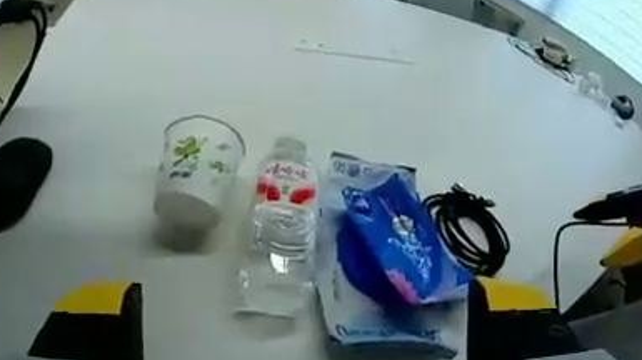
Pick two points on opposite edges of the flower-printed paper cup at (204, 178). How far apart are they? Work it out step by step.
Real span ≈ 5.6 cm
Edge pixels: (159, 172), (232, 183)
Span in pixels = √((232 − 159)² + (183 − 172)²) = 74 px
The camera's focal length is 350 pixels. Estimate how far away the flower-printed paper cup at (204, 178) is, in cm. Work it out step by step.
Depth = focal length × real span / span in pixels = 350 × 5.6 / 74 = 26.5 cm
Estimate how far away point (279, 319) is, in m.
0.227
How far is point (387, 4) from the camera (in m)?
1.200
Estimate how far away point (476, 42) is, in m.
1.128
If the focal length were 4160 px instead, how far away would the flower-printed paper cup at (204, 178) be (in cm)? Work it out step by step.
Depth = focal length × real span / span in pixels = 4160 × 5.6 / 74 = 314.8 cm
